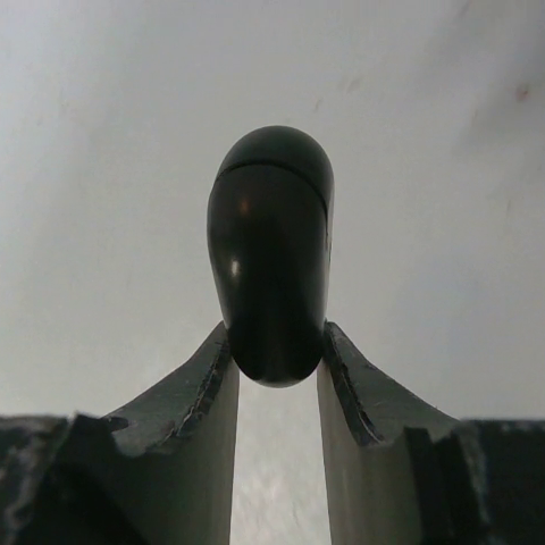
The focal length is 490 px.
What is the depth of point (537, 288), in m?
0.17
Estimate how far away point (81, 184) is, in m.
0.26
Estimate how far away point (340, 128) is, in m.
0.19
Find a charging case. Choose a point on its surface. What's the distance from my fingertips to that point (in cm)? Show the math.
Where the fingertips would meet: pixel (280, 330), depth ≈ 14.9 cm
Charging case: pixel (271, 244), depth ≈ 9.1 cm
Forward = object depth - fingertip depth = 9.1 - 14.9 = -5.8 cm
Right of the fingertips ≈ -0.1 cm
Down from the fingertips ≈ -2.3 cm
Straight-line distance = sqrt(forward^2 + right^2 + down^2) = sqrt((-5.8)^2 + (-0.1)^2 + (-2.3)^2) = 6.2 cm
